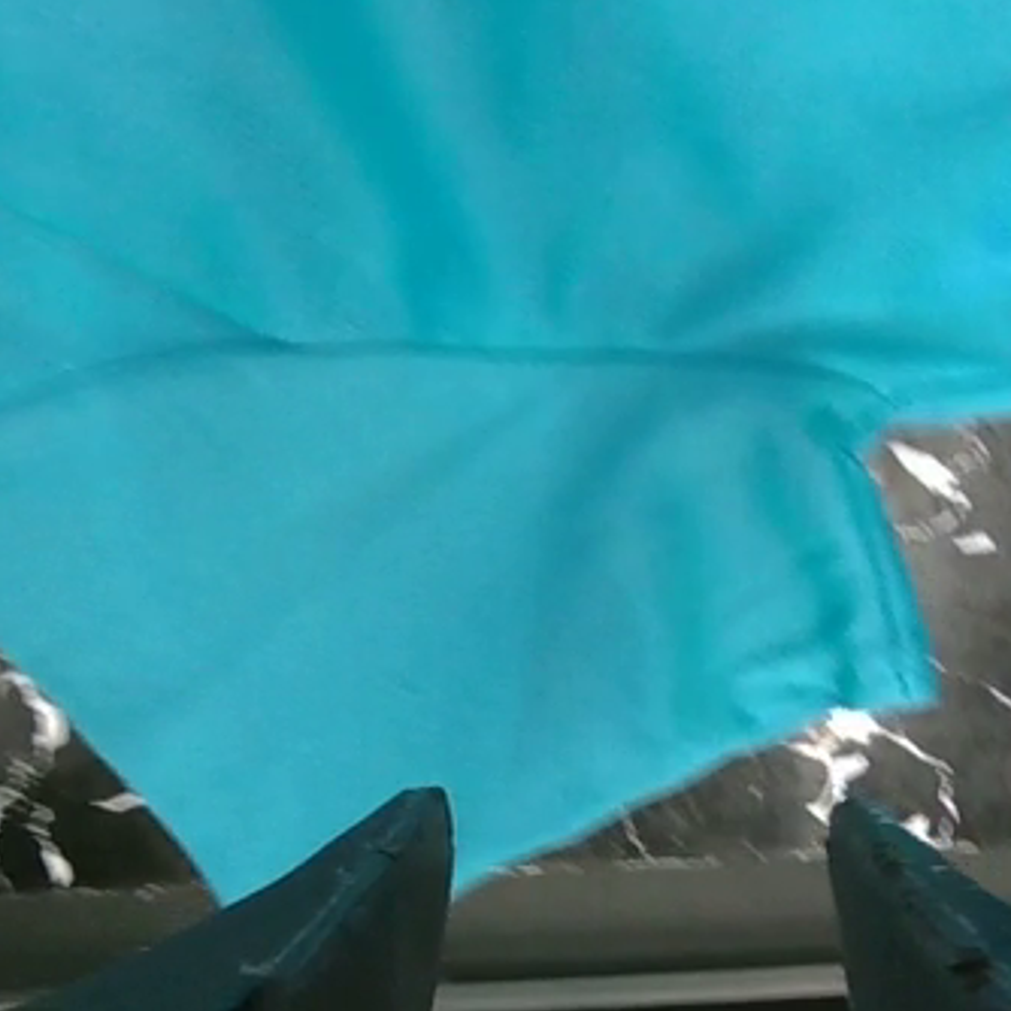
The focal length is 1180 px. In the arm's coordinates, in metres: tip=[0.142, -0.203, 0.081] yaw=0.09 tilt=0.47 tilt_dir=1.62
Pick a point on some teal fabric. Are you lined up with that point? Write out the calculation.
Teal fabric: pixel (370, 352)
Where the gripper would land: (635, 641)
Error right in the image ≈ -0.045 m
Error up in the image ≈ 0.050 m
Image right, in the arm's axes = (cos(yaw), sin(yaw)) = (cos(0.09), sin(0.09)) = (0.996, 0.090)
Image up, in the arm's axes = (-sin(yaw), cos(yaw)) = (-0.090, 0.996)
Move = error right · image right + error up · image up = -0.045 · (0.996, 0.090) + 0.050 · (-0.090, 0.996) = (-0.049, 0.046) m
Target = tip + move = (0.142, -0.203) + (-0.049, 0.046) = (0.093, -0.157) m
Length of the move = √((-0.049)² + 0.046²) = 0.067 m
Lined up (within 0.02 m)? 0.067 ≥ 0.02, so no
